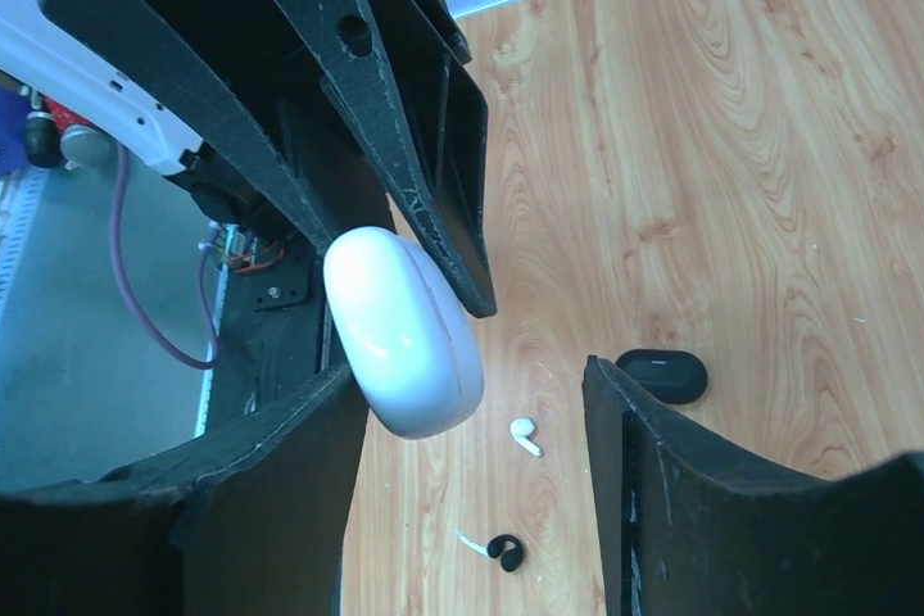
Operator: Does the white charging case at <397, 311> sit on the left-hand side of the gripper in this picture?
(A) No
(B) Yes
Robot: (B) Yes
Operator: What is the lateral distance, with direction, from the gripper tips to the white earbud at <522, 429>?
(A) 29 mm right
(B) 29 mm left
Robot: (A) 29 mm right
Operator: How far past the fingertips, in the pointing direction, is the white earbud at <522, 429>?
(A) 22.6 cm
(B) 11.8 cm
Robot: (B) 11.8 cm
